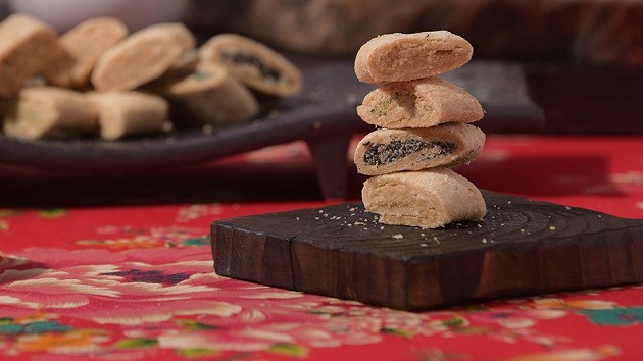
1. Longest side of the crumbled pastry piece at pixel (417, 148) — how long? Round it. Tell me briefly.
Probably 0.04m.
2. Roughly how far is the dark wooden board at pixel (438, 253) from the crumbled pastry piece at pixel (417, 148) in the actual scene? Round it. Tell me briefly.
Roughly 0.05m.
3. Range to the crumbled pastry piece at pixel (417, 148)? Round it. Tell me briefly.
Its depth is about 0.67m.
